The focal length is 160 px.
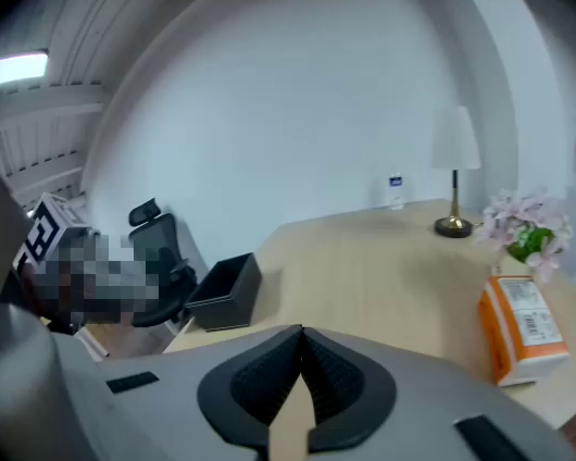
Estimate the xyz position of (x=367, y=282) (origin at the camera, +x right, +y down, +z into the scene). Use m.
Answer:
(0.185, 0.119, 0.340)

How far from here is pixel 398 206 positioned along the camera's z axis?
707 millimetres

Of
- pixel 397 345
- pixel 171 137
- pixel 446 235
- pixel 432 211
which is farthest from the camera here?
pixel 171 137

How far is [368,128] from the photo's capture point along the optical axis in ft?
2.32

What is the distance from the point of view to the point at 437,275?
270 millimetres

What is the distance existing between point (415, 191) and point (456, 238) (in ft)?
1.54

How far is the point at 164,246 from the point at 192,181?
572mm

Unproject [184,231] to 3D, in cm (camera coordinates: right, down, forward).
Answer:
(-91.5, -0.9, 135.3)

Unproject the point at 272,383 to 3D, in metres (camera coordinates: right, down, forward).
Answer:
(-0.011, 0.079, 0.065)

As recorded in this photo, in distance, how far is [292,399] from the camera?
15.5 centimetres

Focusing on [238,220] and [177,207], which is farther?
[177,207]

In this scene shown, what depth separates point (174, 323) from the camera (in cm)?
106.9

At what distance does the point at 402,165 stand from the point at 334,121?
0.42m

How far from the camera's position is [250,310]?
0.35 meters

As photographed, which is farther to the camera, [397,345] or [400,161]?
[400,161]

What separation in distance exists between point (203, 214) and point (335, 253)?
1090 mm

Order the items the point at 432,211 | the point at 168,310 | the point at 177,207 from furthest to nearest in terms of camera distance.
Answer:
the point at 177,207 → the point at 168,310 → the point at 432,211

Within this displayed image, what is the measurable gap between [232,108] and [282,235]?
2.724ft

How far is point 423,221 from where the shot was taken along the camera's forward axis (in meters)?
0.52

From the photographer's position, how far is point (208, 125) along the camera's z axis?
95.6 centimetres

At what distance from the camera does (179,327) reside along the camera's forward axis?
130.6 cm

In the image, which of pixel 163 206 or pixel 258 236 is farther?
pixel 163 206

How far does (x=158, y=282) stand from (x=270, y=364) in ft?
5.26
